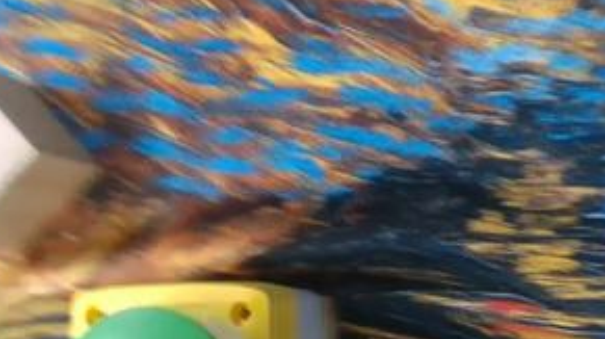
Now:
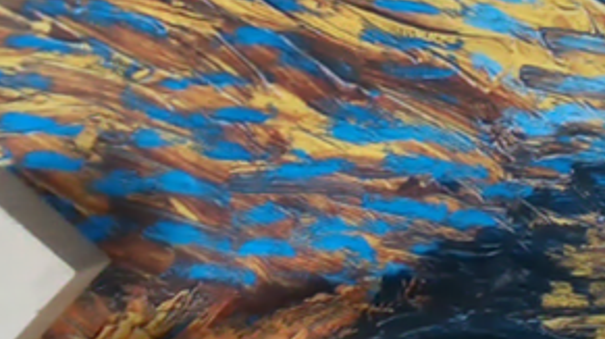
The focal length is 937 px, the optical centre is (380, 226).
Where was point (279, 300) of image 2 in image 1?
[234, 211]
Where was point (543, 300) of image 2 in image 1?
[470, 225]
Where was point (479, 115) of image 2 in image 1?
[427, 52]
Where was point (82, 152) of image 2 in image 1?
[87, 74]
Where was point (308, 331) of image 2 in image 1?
[251, 237]
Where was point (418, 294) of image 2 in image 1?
[355, 212]
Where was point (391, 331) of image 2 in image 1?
[324, 243]
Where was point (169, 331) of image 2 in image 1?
[141, 232]
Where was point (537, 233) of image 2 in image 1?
[477, 166]
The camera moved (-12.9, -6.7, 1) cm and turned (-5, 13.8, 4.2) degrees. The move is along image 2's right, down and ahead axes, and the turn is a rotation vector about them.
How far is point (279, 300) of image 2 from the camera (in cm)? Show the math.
Match in image 1: (234, 211)
Lens distortion: small
With the camera's turn undone = (234, 211) rotated by (5, -13.8, -4.2) degrees = (-16, 145)
Parallax in x = -16 - 279 = -295 px
Pixels from centre = -16 - 380 = -396 px
Depth = (focal length × move right - pixels from centre × move ahead) / parallax = (937 × (-12.9) - (-396) × 1) / (-295) = (-12087.3 - (-396)) / (-295) = -11691.3 / (-295) = 39.6 cm
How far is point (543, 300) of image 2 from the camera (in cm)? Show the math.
Match in image 1: (470, 225)
Lens distortion: small
With the camera's turn undone = (470, 225) rotated by (5, -13.8, -4.2) degrees = (240, 144)
Parallax in x = 240 - 543 = -303 px
Pixels from centre = 240 - 380 = -140 px
Depth = (focal length × move right - pixels from centre × move ahead) / parallax = (937 × (-12.9) - (-140) × 1) / (-303) = (-12087.3 - (-140)) / (-303) = -11947.3 / (-303) = 39.4 cm
